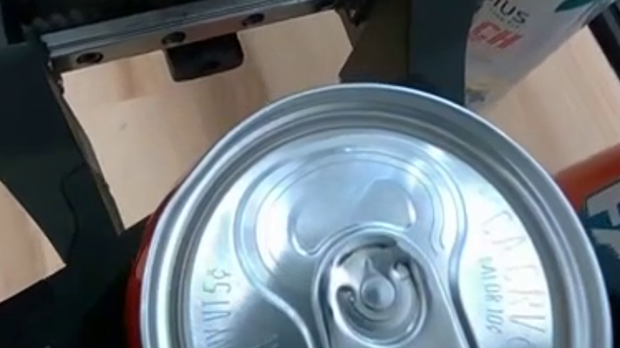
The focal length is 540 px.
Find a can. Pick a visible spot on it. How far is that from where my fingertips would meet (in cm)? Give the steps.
Where the fingertips would meet: pixel (344, 232), depth ~ 10.9 cm
Can: pixel (368, 289), depth ~ 6.2 cm
Ahead = object depth - fingertip depth = 6.2 - 10.9 = -4.7 cm
Right of the fingertips ~ -0.2 cm
Down from the fingertips ~ -0.1 cm
Straight-line distance = sqrt(ahead**2 + right**2 + down**2) = sqrt((-4.7)**2 + (-0.2)**2 + (-0.1)**2) = 4.7 cm
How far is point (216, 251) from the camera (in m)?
0.063
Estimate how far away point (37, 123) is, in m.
0.100
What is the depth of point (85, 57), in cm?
12.1
